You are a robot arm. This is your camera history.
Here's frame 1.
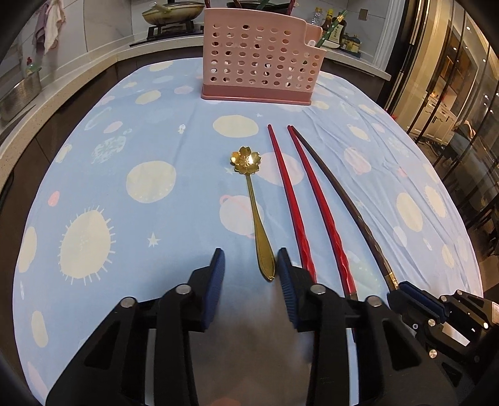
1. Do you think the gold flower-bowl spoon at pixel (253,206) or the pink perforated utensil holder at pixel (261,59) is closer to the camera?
The gold flower-bowl spoon.
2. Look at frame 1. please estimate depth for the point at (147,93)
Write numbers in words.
Twenty-seven centimetres.
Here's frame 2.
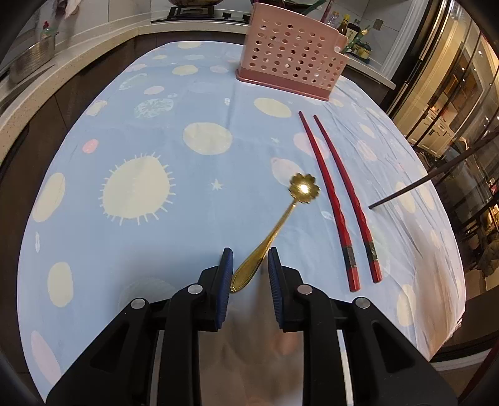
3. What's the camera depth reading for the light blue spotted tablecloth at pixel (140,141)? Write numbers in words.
Sixteen centimetres.
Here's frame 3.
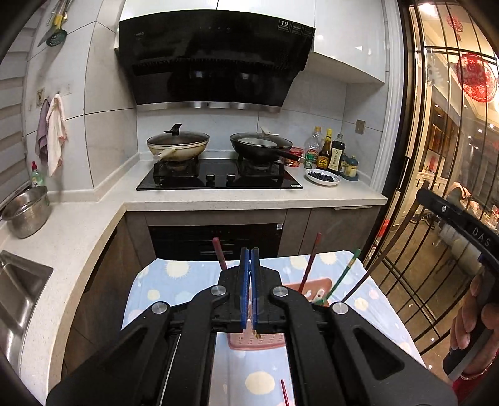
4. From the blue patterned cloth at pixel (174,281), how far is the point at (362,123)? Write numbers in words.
One hundred thirty-three centimetres.
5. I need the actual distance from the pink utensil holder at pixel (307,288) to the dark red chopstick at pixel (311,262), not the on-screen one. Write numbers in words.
Six centimetres.
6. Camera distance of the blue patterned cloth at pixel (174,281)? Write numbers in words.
Forty-three centimetres.
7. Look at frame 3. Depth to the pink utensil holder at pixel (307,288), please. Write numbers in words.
Thirty-two centimetres.
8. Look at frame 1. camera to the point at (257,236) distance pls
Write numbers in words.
Fourteen centimetres.
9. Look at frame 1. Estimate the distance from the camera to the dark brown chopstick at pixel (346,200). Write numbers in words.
Seventeen centimetres.
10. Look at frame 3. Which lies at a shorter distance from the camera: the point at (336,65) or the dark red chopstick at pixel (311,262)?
The dark red chopstick at pixel (311,262).
